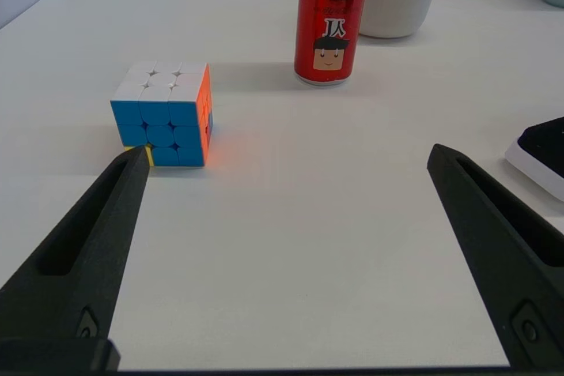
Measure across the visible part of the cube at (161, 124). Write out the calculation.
True size ≈ 7.5 cm
Endpoints: (161, 165), (163, 62)
Size in the image = √((163 − 161)² + (165 − 62)²) = 103 px
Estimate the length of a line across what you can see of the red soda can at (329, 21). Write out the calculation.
True size ≈ 5.4 cm
Endpoints: (298, 18), (359, 24)
Size in the image = √((359 − 298)² + (24 − 18)²) = 61 px
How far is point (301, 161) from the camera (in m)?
0.276
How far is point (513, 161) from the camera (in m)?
0.267
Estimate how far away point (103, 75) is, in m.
0.372
